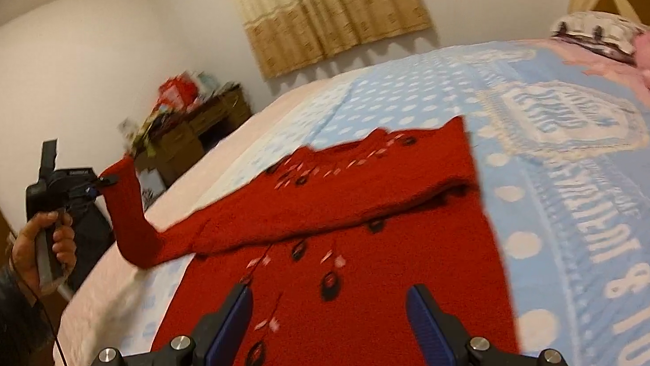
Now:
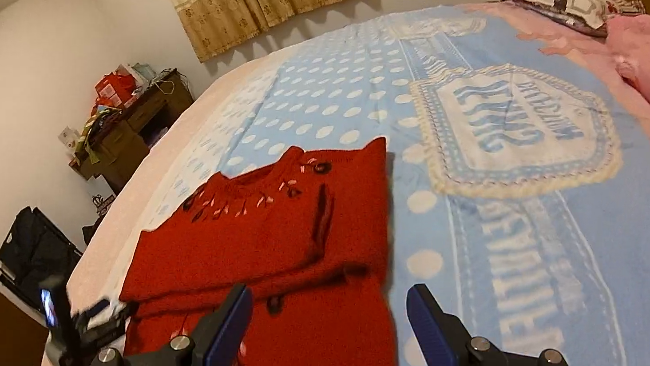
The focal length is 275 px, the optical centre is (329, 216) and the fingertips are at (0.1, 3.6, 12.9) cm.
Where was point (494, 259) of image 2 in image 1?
[562, 190]
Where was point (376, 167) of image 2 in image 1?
[459, 134]
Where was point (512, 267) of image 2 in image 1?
[577, 194]
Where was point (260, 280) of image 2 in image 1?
[355, 213]
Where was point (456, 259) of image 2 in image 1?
[533, 190]
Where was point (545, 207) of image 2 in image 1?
[595, 162]
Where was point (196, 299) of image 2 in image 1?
[285, 230]
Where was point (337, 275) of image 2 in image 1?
[437, 196]
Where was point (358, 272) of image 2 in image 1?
[458, 192]
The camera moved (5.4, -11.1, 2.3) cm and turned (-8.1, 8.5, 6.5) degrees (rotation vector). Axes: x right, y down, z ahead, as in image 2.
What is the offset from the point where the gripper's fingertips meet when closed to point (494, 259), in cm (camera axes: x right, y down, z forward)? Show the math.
Same point in image 1: (562, 190)
Lens distortion: too large to triangulate
Depth ≈ 18.9 cm
Right of the camera ≈ 13.3 cm
Down from the camera ≈ 3.4 cm
Offset = (right, down, depth) - fingertips = (13.3, 3.4, 18.9) - (0.1, 3.6, 12.9) = (13.2, -0.2, 6.0) cm
If I closed now, would that point be between the fingertips? no
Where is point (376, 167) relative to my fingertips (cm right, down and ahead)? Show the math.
Same point in image 1: (459, 134)
Lens distortion: too large to triangulate
Depth ≈ 28.8 cm
Right of the camera ≈ 5.1 cm
Down from the camera ≈ -5.3 cm
Offset = (right, down, depth) - fingertips = (5.1, -5.3, 28.8) - (0.1, 3.6, 12.9) = (5.0, -8.9, 15.9) cm
If I closed now, would that point be between the fingertips? no
